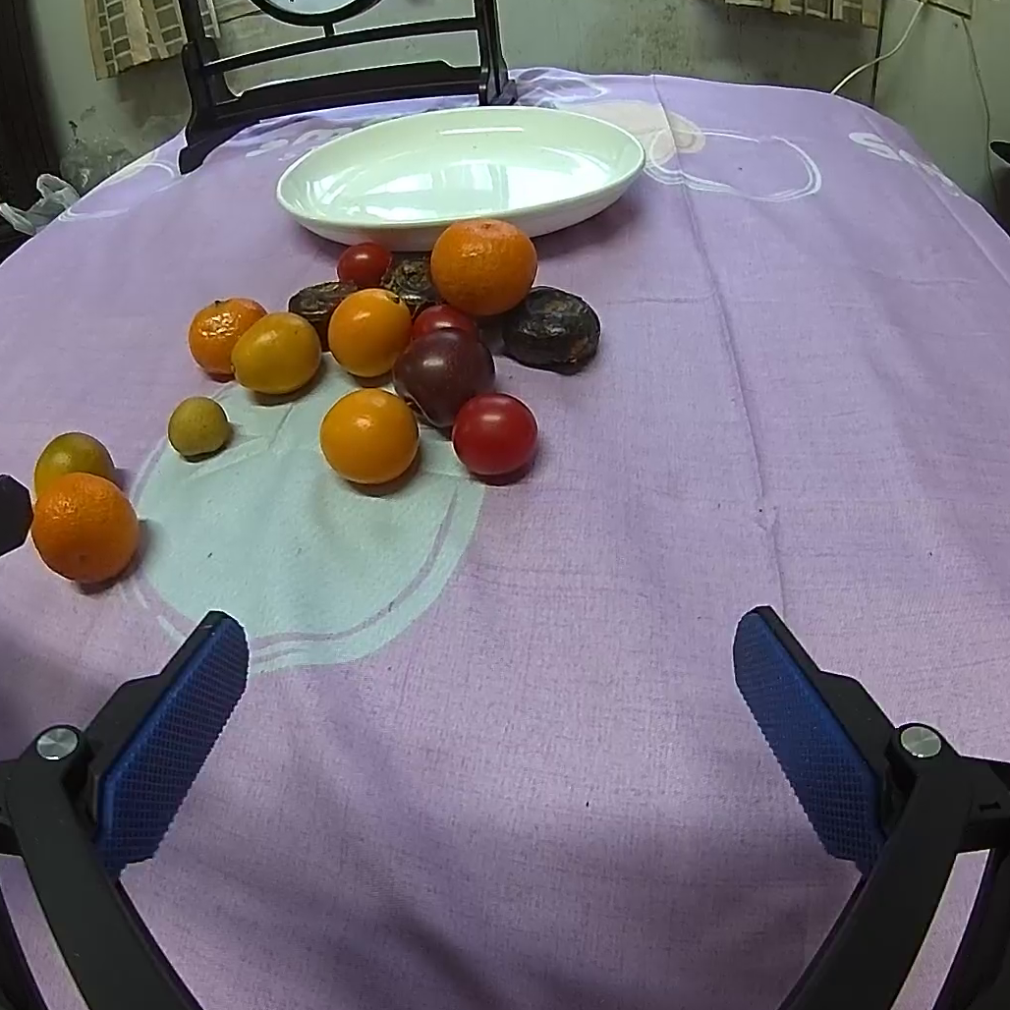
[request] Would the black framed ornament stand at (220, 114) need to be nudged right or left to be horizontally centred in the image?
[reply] right
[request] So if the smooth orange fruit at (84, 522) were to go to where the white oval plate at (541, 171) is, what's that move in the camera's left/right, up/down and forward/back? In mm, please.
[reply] right: 183, up: 231, forward: 239
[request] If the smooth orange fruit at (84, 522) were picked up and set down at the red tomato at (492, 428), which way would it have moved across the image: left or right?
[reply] right
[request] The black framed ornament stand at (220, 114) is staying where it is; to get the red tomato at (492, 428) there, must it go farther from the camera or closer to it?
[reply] farther
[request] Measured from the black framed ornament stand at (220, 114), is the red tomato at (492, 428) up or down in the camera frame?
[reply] down
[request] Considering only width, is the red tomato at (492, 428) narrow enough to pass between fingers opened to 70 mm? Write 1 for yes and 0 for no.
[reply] 1
